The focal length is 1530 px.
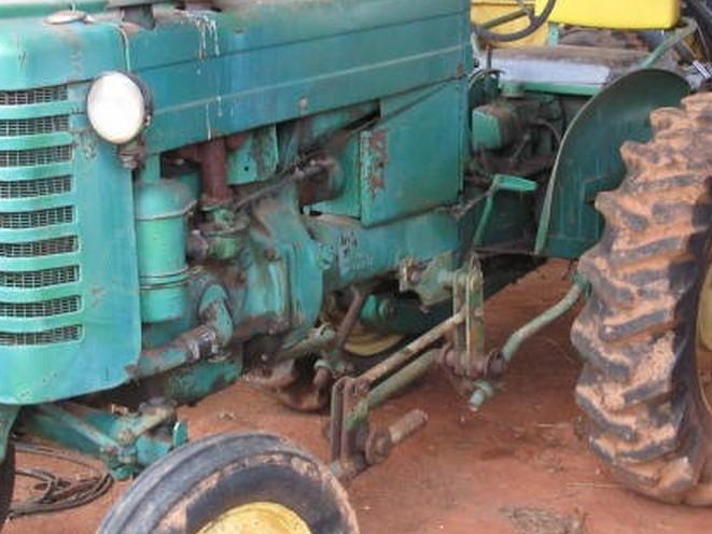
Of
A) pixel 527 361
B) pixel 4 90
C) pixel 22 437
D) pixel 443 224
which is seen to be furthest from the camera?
pixel 527 361

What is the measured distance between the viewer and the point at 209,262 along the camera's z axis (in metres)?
3.67

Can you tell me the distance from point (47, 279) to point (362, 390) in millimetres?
1161

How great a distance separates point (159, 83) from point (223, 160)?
334 millimetres

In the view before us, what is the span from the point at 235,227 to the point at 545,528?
1.50 meters

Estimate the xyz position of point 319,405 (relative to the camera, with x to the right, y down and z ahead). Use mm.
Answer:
(-126, 477, 5271)

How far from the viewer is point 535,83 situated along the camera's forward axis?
17.2 ft

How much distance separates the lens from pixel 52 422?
11.5ft

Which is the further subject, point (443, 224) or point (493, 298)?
point (493, 298)

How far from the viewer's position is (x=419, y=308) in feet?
15.9

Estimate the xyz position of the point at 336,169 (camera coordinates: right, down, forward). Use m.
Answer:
(-0.05, -0.27, 4.17)

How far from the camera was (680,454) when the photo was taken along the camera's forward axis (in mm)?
4307

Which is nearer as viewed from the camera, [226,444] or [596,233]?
[226,444]

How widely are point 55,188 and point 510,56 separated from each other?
2.61 meters

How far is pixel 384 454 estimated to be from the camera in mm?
4127

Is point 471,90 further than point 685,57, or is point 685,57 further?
point 685,57

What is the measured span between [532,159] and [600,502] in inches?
46.5

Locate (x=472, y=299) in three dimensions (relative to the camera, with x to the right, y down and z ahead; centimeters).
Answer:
(35, 10, 457)

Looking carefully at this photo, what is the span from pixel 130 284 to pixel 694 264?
162cm

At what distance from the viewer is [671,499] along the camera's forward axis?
4.43 m

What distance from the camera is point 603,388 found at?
4.21 m

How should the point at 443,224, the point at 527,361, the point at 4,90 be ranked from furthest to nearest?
the point at 527,361, the point at 443,224, the point at 4,90

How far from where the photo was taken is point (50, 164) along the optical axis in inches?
124
